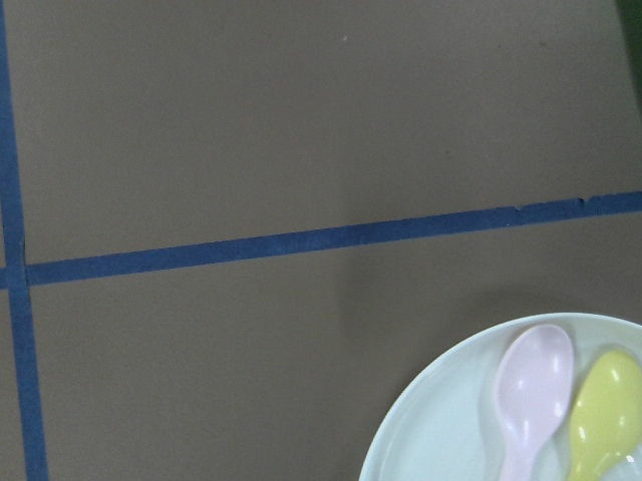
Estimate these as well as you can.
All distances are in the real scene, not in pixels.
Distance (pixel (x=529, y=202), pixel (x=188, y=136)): 16 centimetres
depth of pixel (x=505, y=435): 21 centimetres
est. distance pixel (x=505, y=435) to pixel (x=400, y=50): 18 centimetres
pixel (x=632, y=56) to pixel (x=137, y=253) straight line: 25 centimetres
